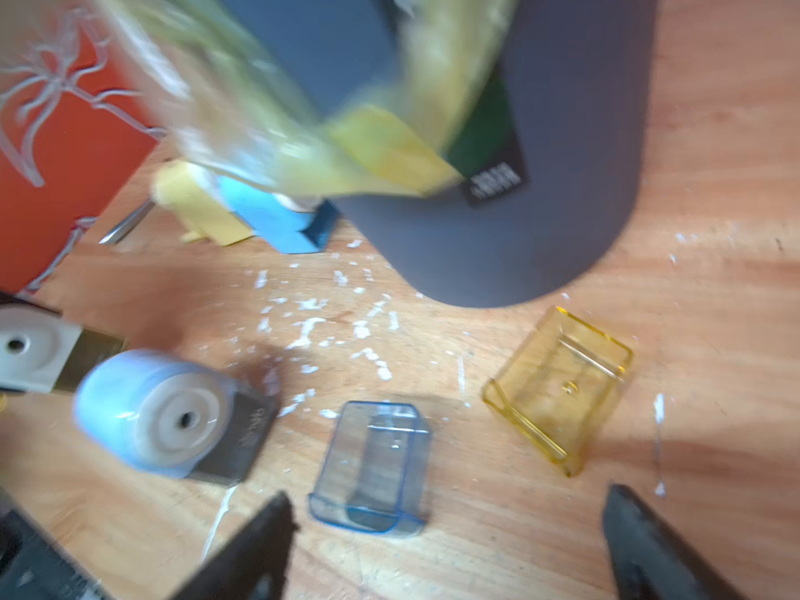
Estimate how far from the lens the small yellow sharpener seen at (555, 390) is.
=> Somewhere near 204 mm.
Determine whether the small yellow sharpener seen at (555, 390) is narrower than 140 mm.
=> yes
